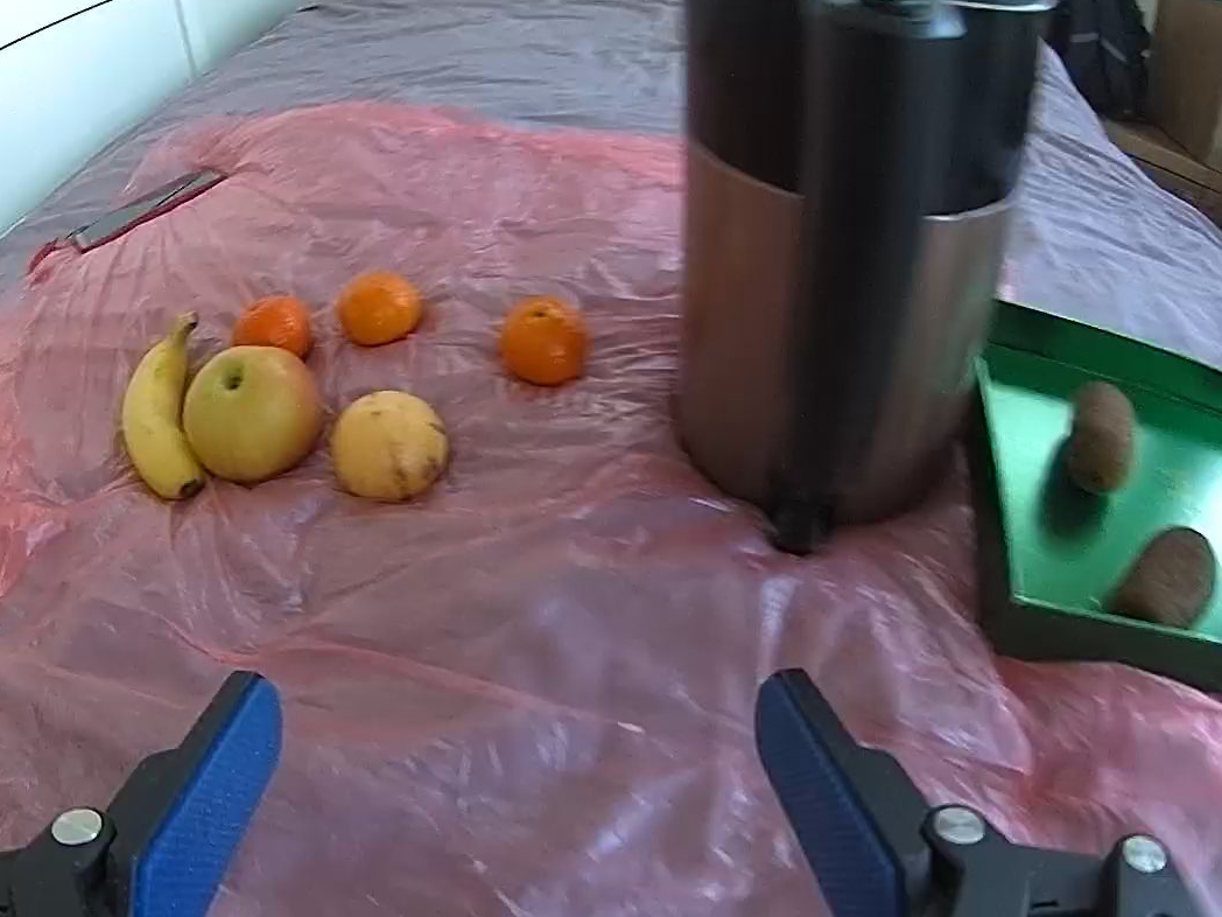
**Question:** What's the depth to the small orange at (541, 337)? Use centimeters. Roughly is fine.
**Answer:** 35 centimeters

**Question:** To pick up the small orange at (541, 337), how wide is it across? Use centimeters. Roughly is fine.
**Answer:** 4 centimeters

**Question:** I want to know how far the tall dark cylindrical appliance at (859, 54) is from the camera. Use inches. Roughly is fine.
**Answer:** 4 inches

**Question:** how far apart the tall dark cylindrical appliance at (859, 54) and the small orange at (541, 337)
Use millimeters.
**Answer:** 244 millimeters

